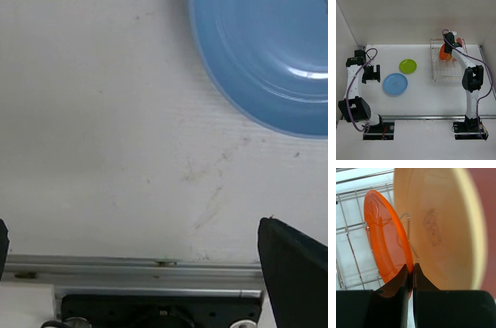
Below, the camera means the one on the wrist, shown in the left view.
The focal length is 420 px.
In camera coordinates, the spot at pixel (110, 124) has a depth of 30.8 cm.
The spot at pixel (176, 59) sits 28.6 cm from the camera.
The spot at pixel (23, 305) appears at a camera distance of 39.9 cm.
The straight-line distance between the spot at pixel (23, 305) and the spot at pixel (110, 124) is 21.4 cm.
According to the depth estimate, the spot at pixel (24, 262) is 37.6 cm from the camera.
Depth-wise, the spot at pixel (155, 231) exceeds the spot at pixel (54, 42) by 9.2 cm.
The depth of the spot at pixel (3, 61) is 27.8 cm.
